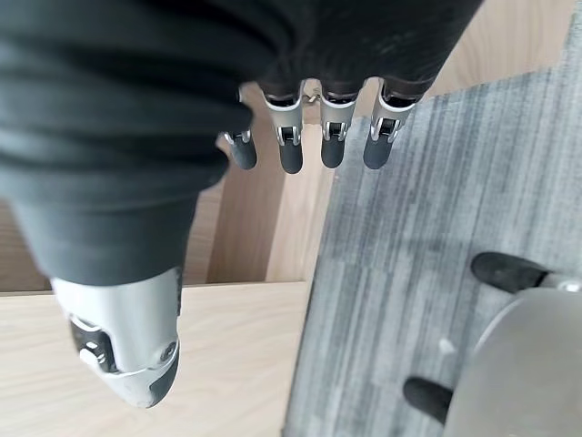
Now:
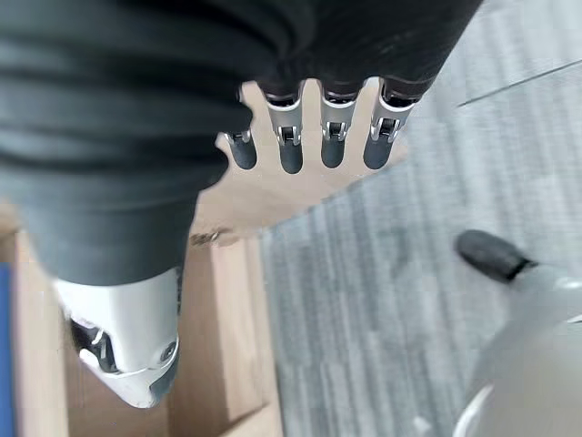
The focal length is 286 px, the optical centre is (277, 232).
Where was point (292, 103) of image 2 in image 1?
on the gripper
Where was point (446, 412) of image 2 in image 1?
[474, 343]
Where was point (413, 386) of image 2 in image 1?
[454, 311]
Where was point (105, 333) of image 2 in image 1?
on the gripper
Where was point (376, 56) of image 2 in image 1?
on the gripper
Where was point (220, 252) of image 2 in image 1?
hidden
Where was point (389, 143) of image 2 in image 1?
on the gripper
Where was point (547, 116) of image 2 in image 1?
out of view
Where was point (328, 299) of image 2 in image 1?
[398, 211]
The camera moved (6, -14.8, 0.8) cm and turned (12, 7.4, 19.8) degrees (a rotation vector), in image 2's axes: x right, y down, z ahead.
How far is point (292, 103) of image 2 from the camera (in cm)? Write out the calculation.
Match in image 1: it moves with the camera, so can't triangulate
Depth by eye ≈ 11.9 cm
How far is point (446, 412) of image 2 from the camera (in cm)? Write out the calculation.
Match in image 1: (474, 343)
Lens distortion: small
With the camera's turn undone = (474, 343) rotated by (-12, -7.4, -19.8) degrees = (472, 334)
Shift in y = 334 - 412 = -78 px
Pixels from centre = 334 - 232 = 102 px
Depth = (focal length × move down - pixels from centre × move ahead) / shift = (286 × (-14.8) - 102 × 0.8) / (-78) = (-4232.8 - 81.6) / (-78) = -4314.4 / (-78) = 55.3 cm
